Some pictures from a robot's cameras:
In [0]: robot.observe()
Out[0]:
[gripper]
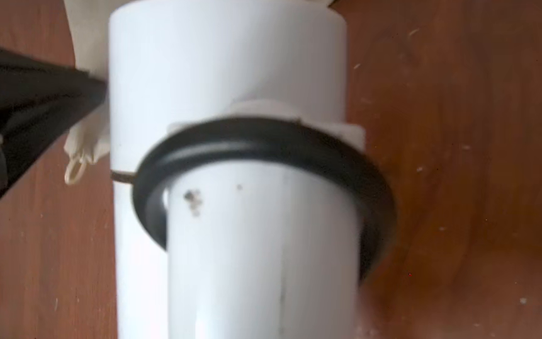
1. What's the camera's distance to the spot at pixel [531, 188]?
That's 14.2 cm.
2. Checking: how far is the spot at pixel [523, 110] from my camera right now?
I'd estimate 14.4 cm.
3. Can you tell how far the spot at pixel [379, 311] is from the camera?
17.2 cm or so.
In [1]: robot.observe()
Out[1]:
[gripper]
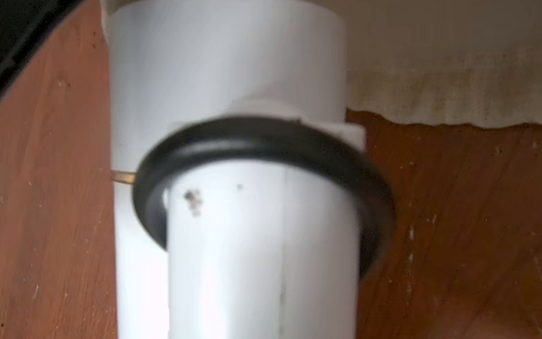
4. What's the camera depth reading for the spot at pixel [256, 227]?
The spot at pixel [256, 227] sits about 6.0 cm away.
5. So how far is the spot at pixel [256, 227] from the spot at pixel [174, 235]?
Close to 1.4 cm.
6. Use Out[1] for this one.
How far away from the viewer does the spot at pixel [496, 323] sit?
Depth: 13.6 cm.
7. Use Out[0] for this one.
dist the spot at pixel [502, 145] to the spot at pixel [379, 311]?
I'd say 7.4 cm.
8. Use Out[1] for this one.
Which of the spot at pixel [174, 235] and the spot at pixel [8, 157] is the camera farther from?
the spot at pixel [8, 157]
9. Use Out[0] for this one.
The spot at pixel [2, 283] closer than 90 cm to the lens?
Yes.
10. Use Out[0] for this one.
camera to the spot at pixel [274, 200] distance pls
That's 6.0 cm.
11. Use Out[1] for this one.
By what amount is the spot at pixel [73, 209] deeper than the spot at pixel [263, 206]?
By about 20.5 cm.
